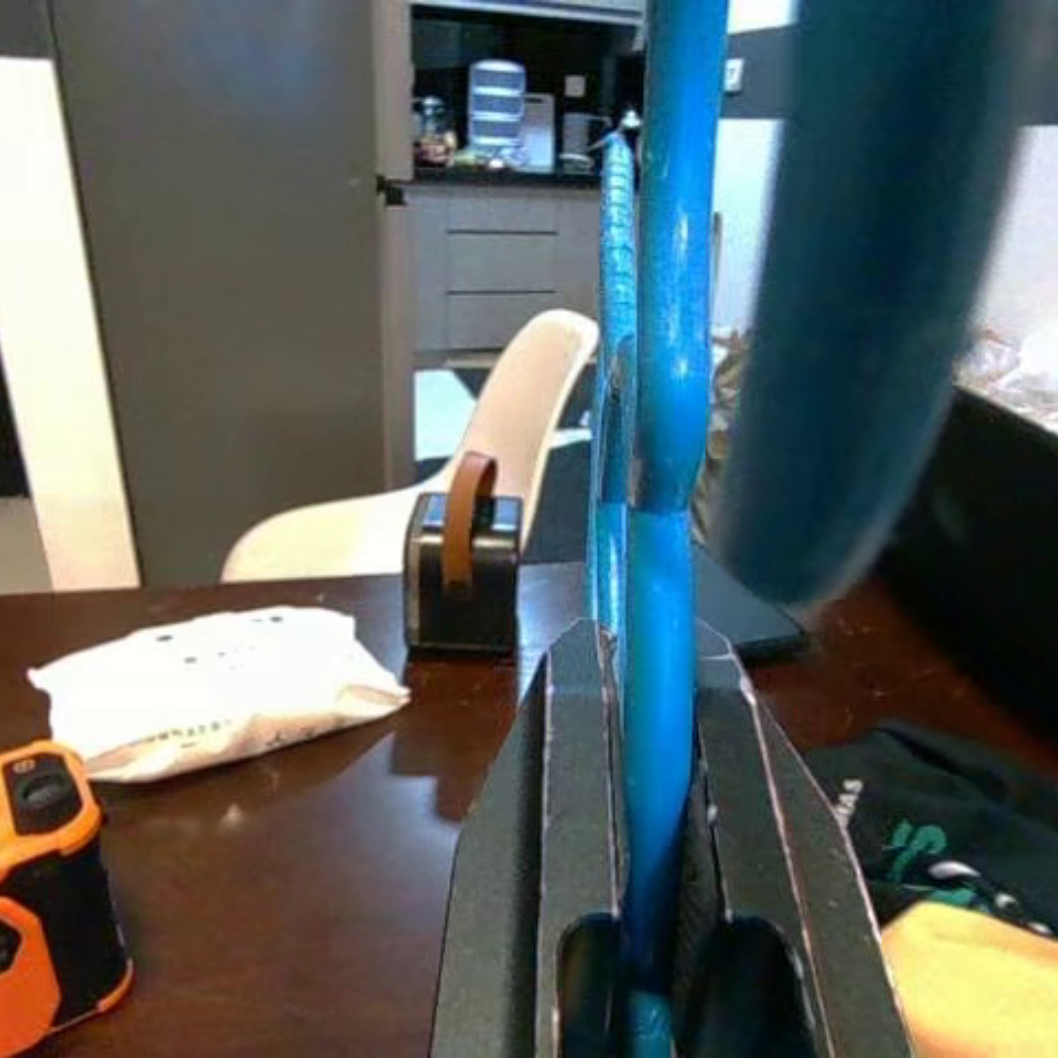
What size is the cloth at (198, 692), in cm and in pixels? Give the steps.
Physical size: about 15.6 cm
Opposite edges: (50, 727), (368, 652)
Apparent size = sqrt((368 - 50)^2 + (727 - 652)^2) = 327 px
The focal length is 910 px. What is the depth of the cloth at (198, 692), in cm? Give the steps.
Depth = focal length * physical size / apparent size = 910 * 15.6 / 327 = 43.4 cm
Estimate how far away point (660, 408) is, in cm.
7.3
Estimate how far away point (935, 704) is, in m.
0.539
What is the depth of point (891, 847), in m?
0.360
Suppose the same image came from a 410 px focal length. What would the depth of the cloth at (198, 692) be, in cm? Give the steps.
Depth = focal length * physical size / apparent size = 410 * 15.6 / 327 = 19.6 cm
